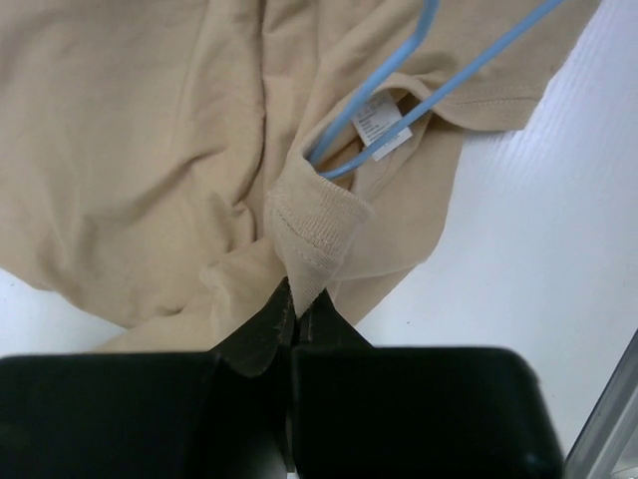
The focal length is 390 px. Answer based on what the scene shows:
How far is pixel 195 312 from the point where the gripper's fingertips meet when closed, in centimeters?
11.4

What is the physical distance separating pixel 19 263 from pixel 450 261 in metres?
0.28

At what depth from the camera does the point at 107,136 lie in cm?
23.4

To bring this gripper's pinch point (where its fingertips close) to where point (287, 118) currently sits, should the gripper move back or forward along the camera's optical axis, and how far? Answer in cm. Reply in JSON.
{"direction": "forward", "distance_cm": 6.7}

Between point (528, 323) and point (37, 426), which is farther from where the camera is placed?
point (528, 323)

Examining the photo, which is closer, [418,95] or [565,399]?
[418,95]

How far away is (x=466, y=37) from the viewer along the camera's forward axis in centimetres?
20.6

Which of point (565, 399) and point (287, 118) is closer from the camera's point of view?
point (287, 118)

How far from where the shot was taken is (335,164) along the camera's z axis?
0.692ft

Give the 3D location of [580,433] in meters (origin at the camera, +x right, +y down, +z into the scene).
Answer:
(0.183, 0.137, 0.274)

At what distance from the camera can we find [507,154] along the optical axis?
23.7 centimetres

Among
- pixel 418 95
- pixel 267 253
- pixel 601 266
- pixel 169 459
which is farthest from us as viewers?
pixel 601 266

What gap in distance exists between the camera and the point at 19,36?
0.22 meters

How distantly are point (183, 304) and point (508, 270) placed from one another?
21.1cm

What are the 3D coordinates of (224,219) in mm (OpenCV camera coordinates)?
(-60, -13, 238)

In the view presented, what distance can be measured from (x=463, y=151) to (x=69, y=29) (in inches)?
9.45

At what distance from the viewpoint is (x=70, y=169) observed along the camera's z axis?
23.9 cm

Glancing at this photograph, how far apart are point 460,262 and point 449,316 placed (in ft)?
0.12

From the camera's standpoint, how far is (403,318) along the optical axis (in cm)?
25.9

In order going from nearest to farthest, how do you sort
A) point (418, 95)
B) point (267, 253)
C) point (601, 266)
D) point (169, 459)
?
point (169, 459) → point (418, 95) → point (267, 253) → point (601, 266)

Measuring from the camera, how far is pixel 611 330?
0.846 feet

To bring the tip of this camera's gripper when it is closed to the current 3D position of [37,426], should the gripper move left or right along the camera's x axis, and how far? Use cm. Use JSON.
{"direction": "left", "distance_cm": 1.6}

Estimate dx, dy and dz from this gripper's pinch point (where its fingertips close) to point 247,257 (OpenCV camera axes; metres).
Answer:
(-0.035, -0.009, 0.069)

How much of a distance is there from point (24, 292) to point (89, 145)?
114 mm

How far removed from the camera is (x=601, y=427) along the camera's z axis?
27.0cm

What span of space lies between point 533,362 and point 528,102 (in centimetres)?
17.0

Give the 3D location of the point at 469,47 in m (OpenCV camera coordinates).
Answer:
(0.078, -0.103, 0.207)
